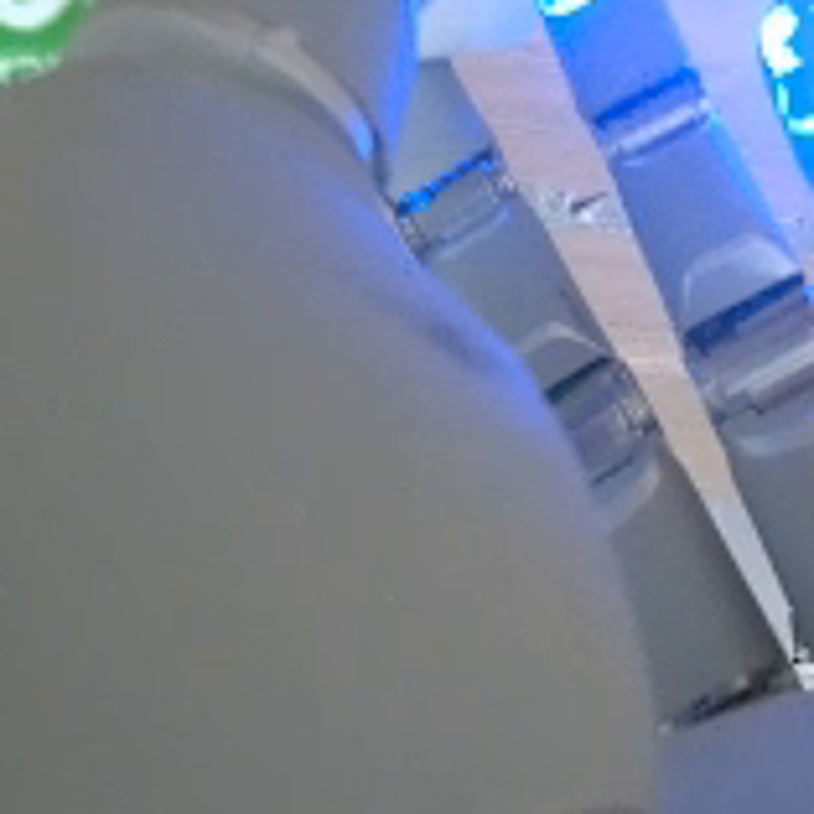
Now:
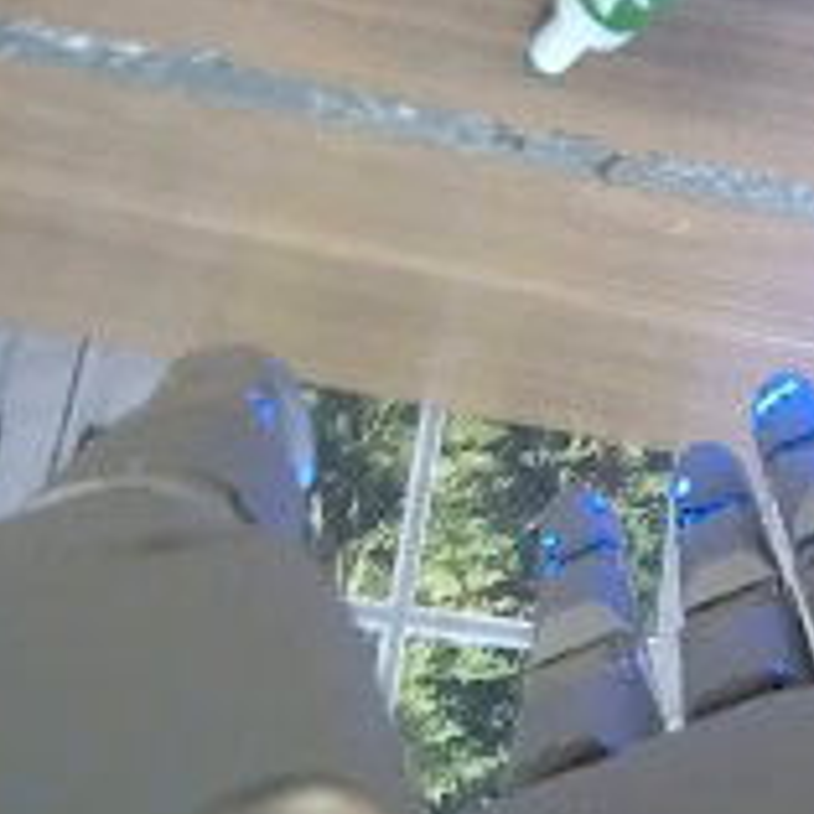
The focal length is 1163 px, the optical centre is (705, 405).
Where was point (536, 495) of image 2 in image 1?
hidden
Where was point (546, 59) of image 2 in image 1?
hidden
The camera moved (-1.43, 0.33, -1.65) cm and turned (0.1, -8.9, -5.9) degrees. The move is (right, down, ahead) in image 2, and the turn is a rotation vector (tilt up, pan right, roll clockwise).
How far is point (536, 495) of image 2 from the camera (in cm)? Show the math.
Same point in image 1: hidden, so can't triangulate
Estimated depth ≈ 53.4 cm
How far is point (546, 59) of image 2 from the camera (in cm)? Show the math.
Same point in image 1: hidden, so can't triangulate
Estimated depth ≈ 25.9 cm
